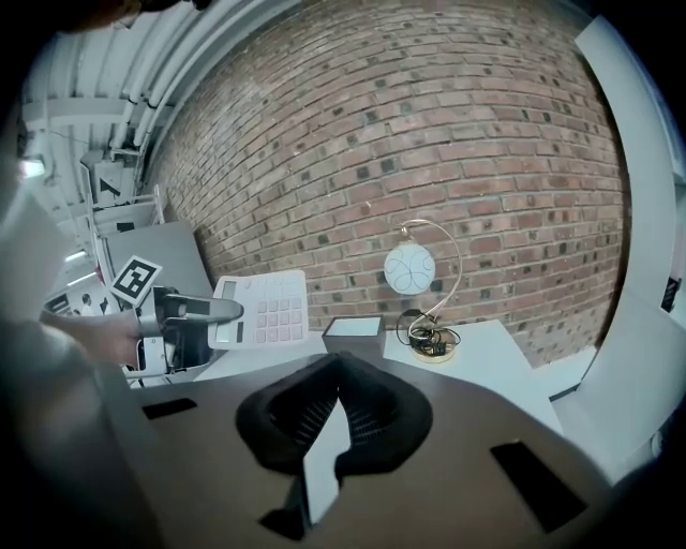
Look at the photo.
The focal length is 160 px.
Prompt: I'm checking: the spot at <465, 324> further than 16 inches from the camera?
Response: yes

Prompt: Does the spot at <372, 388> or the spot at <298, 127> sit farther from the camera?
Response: spot at <298, 127>

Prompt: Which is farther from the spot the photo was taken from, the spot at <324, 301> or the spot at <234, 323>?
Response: spot at <324, 301>

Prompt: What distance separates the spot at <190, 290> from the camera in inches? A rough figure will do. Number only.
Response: 29

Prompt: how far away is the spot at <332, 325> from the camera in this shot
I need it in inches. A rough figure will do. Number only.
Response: 24

